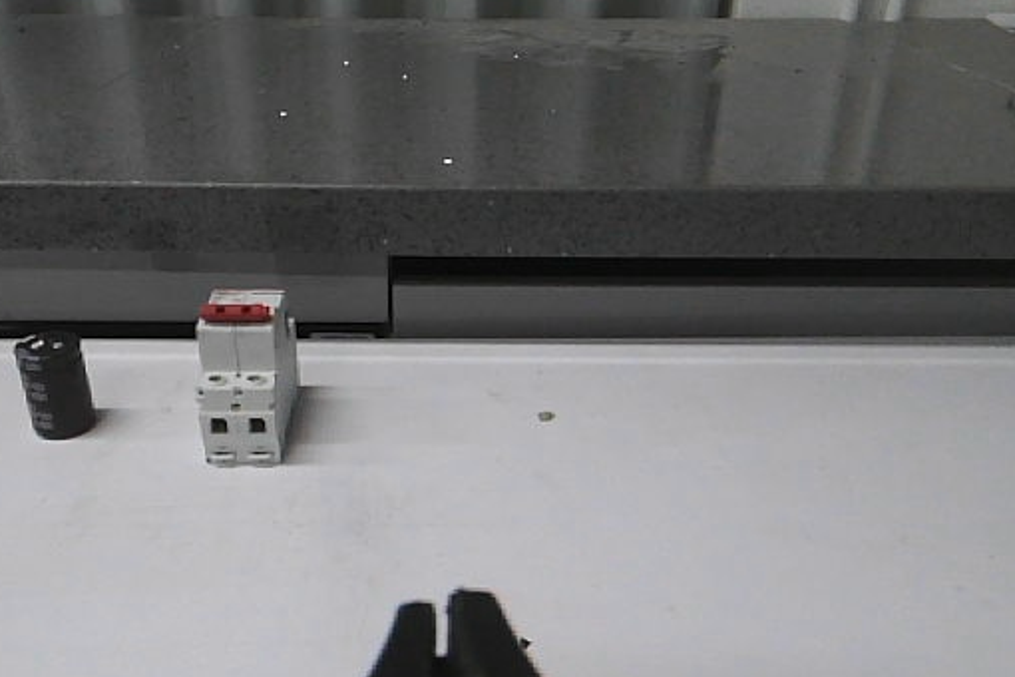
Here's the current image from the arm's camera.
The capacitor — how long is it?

About 5.2 cm

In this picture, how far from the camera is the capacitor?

About 46.7 cm

